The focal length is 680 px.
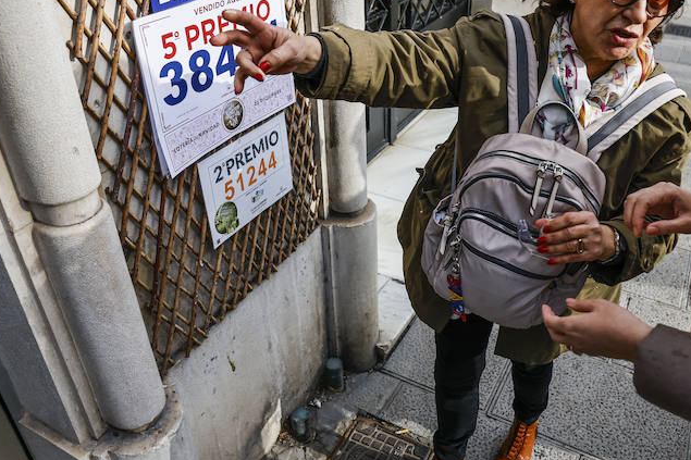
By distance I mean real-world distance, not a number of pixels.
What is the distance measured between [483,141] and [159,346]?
1.23m

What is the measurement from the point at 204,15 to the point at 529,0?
15.1ft

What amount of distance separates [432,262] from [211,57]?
93 centimetres

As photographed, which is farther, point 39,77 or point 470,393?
point 470,393

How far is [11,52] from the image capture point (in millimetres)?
1495

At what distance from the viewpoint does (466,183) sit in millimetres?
1881

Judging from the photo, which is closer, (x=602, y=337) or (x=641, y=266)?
(x=602, y=337)

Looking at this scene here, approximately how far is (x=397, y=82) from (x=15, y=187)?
1010mm

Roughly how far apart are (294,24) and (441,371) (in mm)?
1385

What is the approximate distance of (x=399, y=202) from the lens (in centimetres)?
471

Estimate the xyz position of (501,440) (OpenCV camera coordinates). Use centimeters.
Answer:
(70, 93, 306)

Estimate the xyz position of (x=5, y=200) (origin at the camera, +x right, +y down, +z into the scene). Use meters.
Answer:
(-0.80, -0.07, 1.67)

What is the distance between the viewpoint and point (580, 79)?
1820mm

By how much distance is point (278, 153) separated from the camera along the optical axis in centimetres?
254

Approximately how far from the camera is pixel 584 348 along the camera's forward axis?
55.1 inches

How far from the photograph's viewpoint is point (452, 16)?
5.94 metres

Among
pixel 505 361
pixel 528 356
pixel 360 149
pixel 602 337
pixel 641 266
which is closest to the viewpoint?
pixel 602 337

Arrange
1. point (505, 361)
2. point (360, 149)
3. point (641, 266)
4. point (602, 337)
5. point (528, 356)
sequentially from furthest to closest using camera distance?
point (505, 361) > point (360, 149) > point (528, 356) > point (641, 266) > point (602, 337)

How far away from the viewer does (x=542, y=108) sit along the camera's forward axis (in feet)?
6.10

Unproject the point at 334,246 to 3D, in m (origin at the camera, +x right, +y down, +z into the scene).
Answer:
(-0.04, 0.07, 3.08)

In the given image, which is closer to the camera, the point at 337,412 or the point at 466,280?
the point at 466,280

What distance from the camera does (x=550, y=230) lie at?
1752 mm

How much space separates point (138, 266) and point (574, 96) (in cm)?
136
